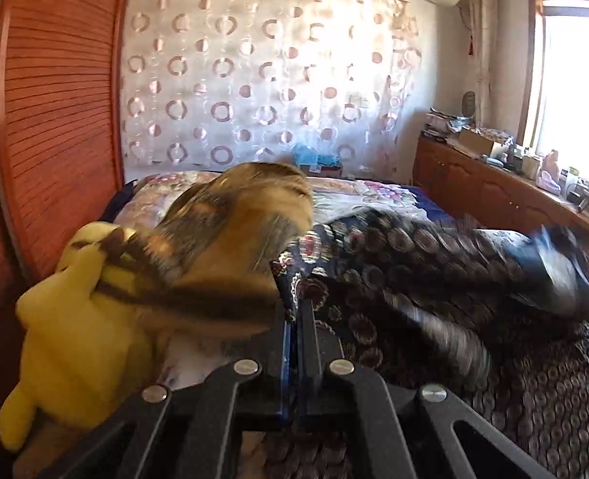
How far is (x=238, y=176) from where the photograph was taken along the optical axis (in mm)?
396

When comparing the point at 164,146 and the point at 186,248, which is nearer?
the point at 186,248

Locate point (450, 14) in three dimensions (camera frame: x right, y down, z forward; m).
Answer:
(1.300, -1.856, 1.650)

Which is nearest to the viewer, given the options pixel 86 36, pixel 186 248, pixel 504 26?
pixel 186 248

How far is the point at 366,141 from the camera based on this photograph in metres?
2.099

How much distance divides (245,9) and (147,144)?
1.158 m

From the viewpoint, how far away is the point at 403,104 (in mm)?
1997

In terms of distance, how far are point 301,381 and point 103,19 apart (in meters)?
1.177

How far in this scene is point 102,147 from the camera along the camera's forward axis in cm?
88.2

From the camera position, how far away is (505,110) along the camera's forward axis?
1.606m

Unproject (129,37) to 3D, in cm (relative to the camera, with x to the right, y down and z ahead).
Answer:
(-112.6, -135.8, 142.0)

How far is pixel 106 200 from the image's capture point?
3.140 feet

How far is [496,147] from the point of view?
150.6 centimetres

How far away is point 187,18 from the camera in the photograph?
4.773 ft

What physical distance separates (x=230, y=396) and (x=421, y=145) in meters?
2.467

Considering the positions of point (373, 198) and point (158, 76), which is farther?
point (158, 76)

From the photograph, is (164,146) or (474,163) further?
(164,146)

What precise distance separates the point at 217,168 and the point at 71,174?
4.513 ft

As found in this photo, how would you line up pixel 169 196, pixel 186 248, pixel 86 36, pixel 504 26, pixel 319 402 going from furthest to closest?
pixel 504 26
pixel 169 196
pixel 86 36
pixel 186 248
pixel 319 402

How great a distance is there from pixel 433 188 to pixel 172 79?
2047 millimetres

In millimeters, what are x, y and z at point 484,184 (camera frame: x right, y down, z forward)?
(1173, -330, 1525)

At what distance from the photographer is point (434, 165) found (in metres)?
2.029

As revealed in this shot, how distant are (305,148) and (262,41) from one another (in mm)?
838
